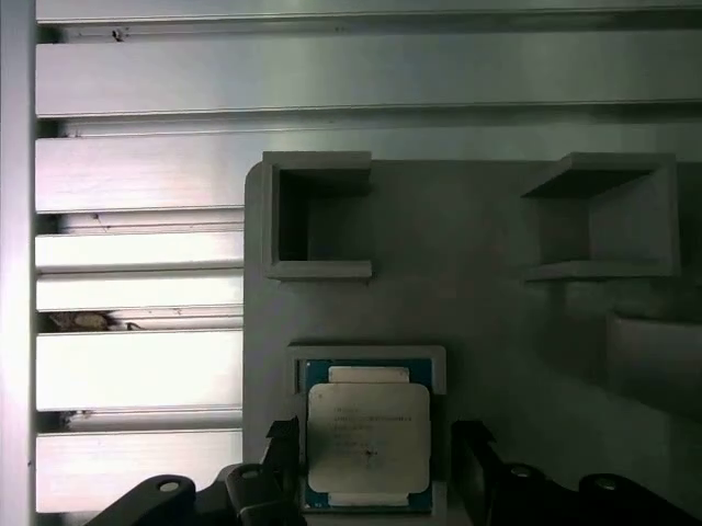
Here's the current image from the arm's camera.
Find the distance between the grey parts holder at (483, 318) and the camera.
6.6 in
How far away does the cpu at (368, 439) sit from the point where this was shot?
6.0 in
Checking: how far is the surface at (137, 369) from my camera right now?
6.8 in
